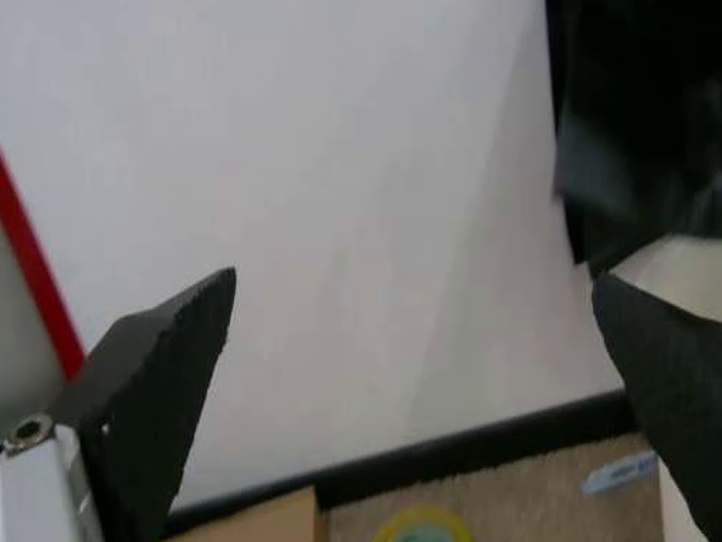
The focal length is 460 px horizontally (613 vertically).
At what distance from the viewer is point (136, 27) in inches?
19.17

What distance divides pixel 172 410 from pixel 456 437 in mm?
575

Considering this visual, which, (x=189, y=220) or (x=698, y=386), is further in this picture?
(x=189, y=220)

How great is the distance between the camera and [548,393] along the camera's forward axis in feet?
1.970

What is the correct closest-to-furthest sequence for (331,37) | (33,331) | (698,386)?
(698,386) < (331,37) < (33,331)

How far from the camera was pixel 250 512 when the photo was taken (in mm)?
610

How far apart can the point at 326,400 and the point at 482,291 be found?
234mm

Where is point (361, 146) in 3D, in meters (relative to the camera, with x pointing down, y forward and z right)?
(-0.104, 0.517, 0.002)

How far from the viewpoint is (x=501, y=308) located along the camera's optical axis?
1.872 ft

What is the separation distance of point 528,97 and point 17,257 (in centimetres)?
77.7

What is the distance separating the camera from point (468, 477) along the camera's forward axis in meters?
0.623

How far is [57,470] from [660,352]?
0.360 ft

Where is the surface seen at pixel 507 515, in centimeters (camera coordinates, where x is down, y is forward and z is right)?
(23.2, 56.4, 18.6)

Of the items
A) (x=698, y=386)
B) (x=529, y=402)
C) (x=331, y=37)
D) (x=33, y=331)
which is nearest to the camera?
(x=698, y=386)

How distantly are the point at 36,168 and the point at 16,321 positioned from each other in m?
0.426

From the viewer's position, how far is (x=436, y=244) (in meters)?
0.549

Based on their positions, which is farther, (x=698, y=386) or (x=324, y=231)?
(x=324, y=231)

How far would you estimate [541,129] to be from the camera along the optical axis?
0.507 m

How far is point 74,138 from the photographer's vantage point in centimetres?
52.5

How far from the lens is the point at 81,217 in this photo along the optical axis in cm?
55.6

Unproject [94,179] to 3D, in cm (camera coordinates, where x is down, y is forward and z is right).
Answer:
(-7.9, 54.1, -30.9)

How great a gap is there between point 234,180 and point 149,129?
3.95 inches

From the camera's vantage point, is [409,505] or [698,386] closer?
[698,386]
